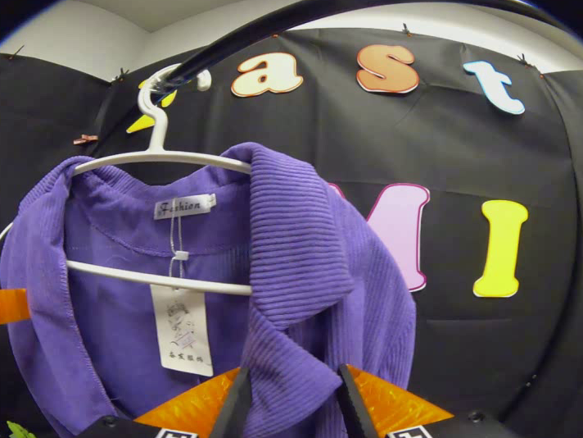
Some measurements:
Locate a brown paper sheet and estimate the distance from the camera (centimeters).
Brown paper sheet not visible.
What's the range from the camera to the purple ribbed-knit cardigan @ (289, 276)? Roughly is fine.
12 centimeters.
